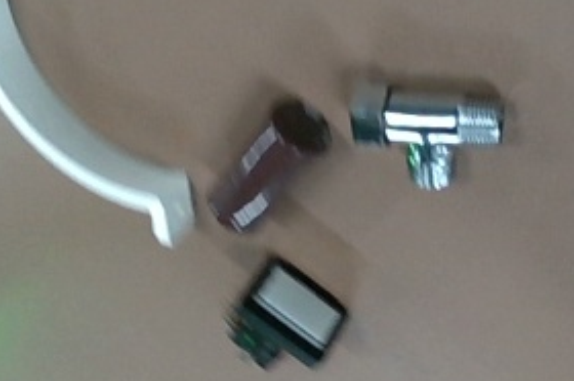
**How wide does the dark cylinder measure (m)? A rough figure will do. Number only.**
0.02

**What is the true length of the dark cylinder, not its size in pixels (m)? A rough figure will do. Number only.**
0.07

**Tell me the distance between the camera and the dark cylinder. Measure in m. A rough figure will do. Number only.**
0.32

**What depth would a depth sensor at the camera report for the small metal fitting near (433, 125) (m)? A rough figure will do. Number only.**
0.31

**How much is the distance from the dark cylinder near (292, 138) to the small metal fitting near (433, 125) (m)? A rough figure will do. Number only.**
0.06

